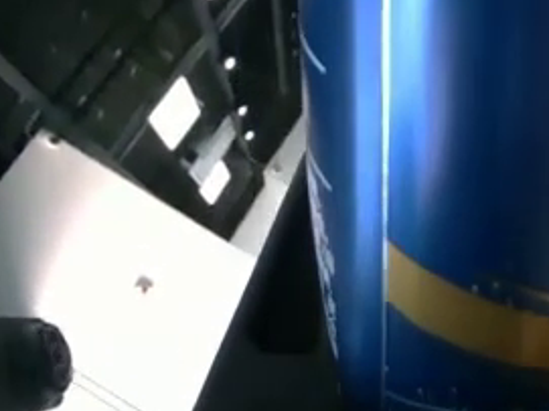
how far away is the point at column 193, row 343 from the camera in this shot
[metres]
4.245 m
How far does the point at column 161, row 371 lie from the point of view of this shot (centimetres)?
421.7 cm
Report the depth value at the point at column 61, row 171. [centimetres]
463.7 cm
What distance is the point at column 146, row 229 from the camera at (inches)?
176.3 in
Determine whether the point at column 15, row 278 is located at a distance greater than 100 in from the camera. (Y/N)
Y
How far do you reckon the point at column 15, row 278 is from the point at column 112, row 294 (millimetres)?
616 mm
